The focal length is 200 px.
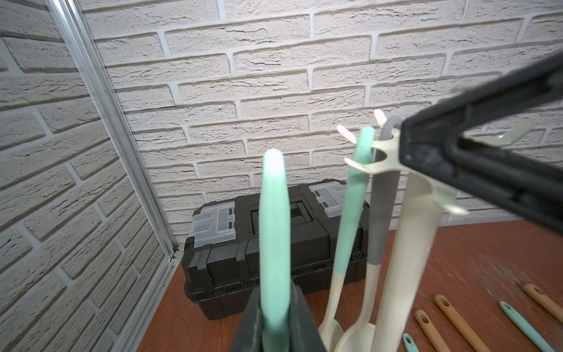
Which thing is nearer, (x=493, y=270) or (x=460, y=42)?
(x=460, y=42)

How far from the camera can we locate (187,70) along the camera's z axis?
44.9cm

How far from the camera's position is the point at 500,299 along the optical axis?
41.6cm

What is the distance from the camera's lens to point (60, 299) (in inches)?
12.73

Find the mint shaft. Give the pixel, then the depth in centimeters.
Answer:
[274,228], 7.2 centimeters

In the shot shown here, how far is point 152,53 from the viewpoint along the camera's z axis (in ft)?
1.422

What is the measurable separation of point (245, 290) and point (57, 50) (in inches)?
20.67

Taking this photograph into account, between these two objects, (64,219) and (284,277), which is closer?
(284,277)

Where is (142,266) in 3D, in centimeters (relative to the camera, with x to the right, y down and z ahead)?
(-34.0, 20.0, 49.9)

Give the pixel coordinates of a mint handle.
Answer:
[353,198]

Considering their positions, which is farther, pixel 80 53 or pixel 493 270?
pixel 493 270

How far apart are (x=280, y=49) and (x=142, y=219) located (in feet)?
1.675

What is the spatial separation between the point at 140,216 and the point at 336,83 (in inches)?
22.51

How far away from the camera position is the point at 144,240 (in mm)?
510

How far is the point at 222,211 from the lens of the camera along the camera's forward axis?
0.462 m

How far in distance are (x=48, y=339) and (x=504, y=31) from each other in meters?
0.990

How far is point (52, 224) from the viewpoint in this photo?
1.045 ft

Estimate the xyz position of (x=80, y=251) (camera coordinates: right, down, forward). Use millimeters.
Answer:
(-356, 117, 356)

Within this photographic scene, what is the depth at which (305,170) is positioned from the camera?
0.571 meters

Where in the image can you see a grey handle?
(383, 213)
